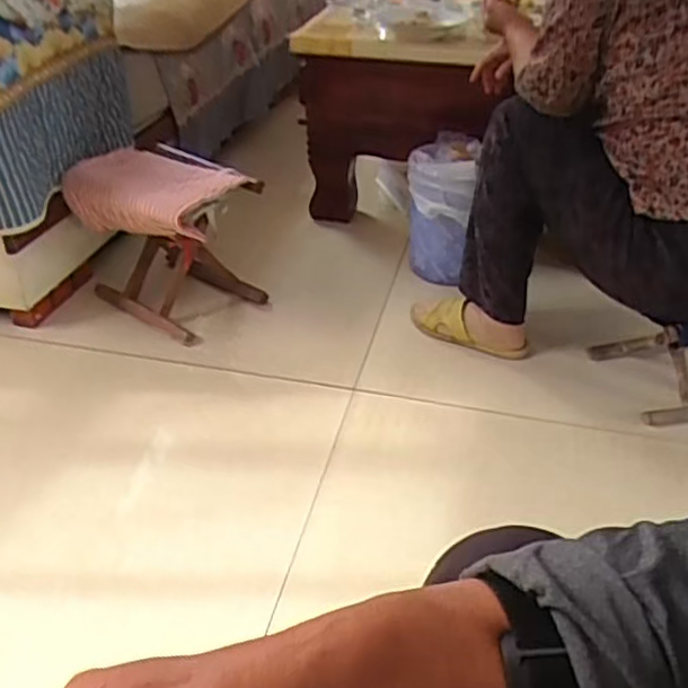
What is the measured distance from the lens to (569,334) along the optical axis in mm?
1435

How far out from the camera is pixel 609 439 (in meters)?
1.199

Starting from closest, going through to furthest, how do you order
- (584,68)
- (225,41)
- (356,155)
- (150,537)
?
(150,537), (584,68), (356,155), (225,41)

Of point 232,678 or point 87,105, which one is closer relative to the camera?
point 232,678

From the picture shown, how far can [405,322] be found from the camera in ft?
4.769

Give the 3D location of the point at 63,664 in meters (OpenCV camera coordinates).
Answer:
(-0.335, 0.384, 0.861)

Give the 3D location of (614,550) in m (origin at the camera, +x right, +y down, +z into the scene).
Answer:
(0.123, 0.094, 0.328)

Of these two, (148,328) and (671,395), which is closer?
(671,395)

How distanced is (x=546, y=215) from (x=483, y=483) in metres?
0.471

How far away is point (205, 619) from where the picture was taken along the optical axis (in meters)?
0.899

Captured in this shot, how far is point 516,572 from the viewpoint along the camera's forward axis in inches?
12.41

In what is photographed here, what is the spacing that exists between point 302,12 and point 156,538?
2061mm

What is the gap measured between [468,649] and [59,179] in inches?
51.54

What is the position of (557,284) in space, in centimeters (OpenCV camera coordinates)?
(40.9, -11.3, 137.7)

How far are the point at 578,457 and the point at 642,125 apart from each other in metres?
0.522

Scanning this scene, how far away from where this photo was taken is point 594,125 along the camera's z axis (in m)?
1.134

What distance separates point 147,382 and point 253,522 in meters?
0.413

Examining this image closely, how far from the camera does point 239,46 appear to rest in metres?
2.136

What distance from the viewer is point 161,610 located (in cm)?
90.6

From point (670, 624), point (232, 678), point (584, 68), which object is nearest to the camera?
point (232, 678)

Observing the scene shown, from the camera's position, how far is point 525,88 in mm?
1167

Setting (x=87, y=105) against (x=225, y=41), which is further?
(x=225, y=41)

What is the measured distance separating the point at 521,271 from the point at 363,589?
657 millimetres
